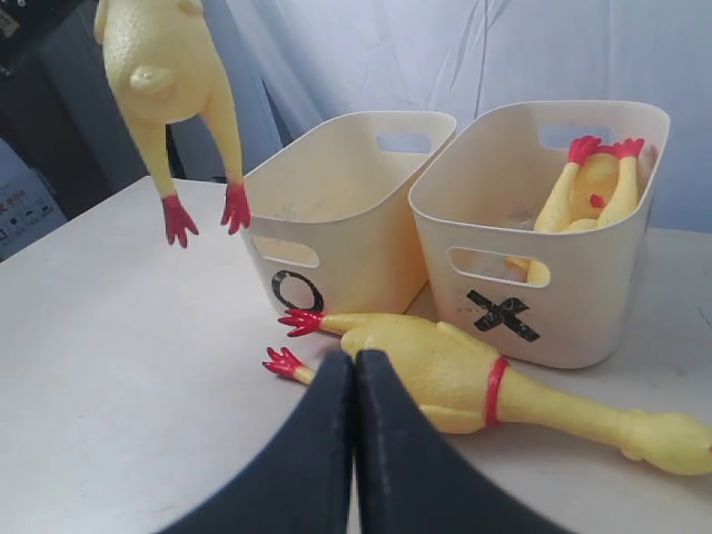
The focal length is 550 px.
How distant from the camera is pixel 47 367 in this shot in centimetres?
60.7

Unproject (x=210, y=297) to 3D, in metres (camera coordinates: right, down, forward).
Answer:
(-0.170, 0.064, 0.653)

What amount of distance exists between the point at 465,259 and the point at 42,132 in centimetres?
161.2

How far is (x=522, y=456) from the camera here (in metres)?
0.39

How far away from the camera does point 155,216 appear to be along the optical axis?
2.909 feet

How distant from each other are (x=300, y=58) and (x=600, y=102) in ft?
1.67

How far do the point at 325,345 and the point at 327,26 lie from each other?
1.664 ft

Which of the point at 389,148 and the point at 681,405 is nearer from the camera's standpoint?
the point at 681,405

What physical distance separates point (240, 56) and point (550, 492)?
0.85m

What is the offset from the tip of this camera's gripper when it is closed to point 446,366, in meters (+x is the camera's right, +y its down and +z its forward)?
(0.067, 0.056, 0.272)

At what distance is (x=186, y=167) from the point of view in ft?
4.47

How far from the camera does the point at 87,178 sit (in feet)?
5.86

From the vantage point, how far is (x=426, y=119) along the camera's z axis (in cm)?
61.3

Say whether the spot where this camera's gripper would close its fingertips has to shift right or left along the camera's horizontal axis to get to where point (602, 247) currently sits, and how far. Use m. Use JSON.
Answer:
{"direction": "right", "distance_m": 0.167}

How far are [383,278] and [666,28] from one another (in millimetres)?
406

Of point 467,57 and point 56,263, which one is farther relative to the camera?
point 56,263

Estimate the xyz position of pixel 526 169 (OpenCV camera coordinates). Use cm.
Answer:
(18.9, -8.1, 60.2)

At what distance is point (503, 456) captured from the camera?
396 millimetres

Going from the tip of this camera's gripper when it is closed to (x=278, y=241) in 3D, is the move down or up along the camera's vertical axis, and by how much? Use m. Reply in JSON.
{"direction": "up", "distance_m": 0.034}

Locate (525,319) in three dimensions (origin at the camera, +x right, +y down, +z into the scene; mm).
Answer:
(133, 59, 427)

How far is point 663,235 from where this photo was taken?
570 mm

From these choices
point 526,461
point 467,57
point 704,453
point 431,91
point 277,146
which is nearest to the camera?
point 704,453

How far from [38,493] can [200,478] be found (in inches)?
5.73

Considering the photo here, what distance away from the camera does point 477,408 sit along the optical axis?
38.3 centimetres

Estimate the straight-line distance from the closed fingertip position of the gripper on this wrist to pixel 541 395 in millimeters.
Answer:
300

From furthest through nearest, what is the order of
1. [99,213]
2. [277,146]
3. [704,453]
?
[277,146] → [99,213] → [704,453]

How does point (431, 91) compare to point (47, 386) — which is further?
point (431, 91)
